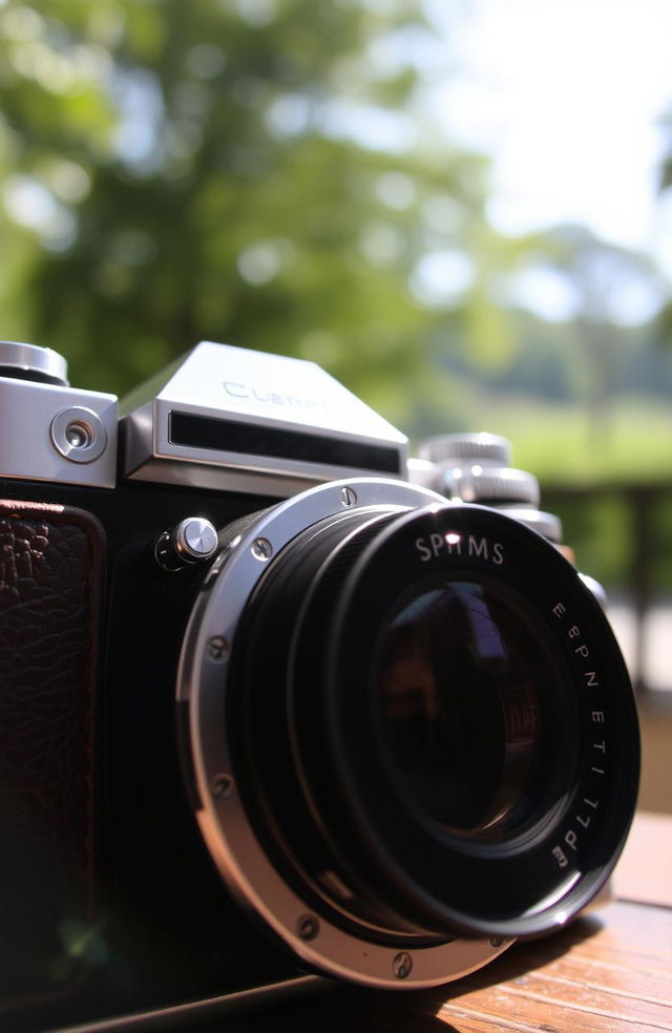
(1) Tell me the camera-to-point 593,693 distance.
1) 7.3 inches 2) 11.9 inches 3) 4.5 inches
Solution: 1
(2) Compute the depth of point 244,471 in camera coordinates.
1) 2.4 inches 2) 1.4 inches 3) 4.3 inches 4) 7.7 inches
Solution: 4
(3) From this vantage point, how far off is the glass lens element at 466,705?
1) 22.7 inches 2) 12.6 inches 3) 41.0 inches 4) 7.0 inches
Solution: 4
